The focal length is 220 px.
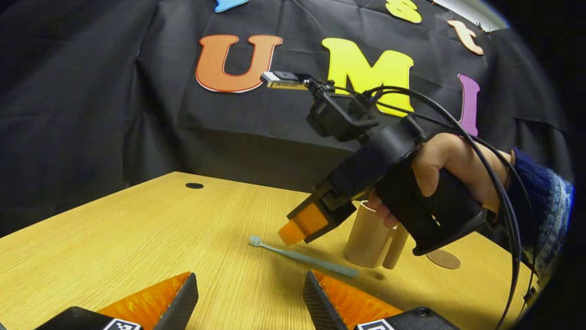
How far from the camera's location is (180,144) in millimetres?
653

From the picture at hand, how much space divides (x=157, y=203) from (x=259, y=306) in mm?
315

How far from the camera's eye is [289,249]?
12.10 inches

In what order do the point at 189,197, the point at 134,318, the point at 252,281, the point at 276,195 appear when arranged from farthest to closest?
the point at 276,195 > the point at 189,197 > the point at 252,281 > the point at 134,318

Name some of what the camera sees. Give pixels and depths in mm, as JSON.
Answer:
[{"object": "desktop", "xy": [106, 245], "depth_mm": 183}]

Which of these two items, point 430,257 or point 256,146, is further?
point 256,146

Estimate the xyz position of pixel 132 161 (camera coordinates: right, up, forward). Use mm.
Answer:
(-564, 31, 628)

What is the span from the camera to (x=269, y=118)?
0.668 m

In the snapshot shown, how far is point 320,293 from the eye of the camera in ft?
0.355

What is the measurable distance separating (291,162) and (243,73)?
378mm

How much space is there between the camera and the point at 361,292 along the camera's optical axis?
10.7 cm

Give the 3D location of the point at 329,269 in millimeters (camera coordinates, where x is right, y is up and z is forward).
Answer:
(57, -161, 269)

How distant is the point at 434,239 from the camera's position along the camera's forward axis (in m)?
0.168

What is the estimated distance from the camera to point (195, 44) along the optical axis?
644 mm

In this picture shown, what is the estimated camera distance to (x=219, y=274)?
0.207 metres

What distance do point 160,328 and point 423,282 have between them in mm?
353

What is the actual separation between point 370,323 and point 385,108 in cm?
73.3

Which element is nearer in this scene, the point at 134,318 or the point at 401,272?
the point at 134,318
